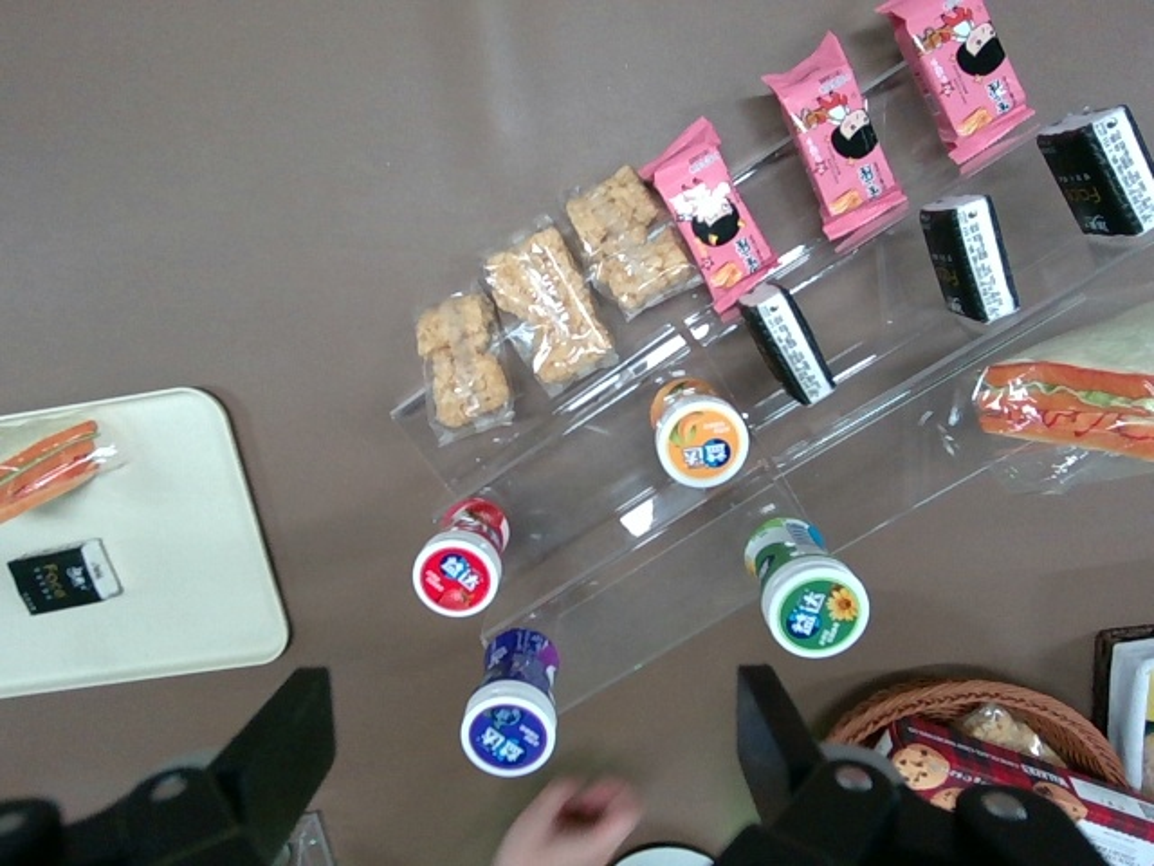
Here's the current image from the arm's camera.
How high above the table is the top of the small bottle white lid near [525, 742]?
about 235 mm

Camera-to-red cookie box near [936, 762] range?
about 565 mm

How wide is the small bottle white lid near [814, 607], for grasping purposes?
about 59 mm

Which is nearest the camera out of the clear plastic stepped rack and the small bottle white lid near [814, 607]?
the small bottle white lid

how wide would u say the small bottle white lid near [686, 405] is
about 58 mm

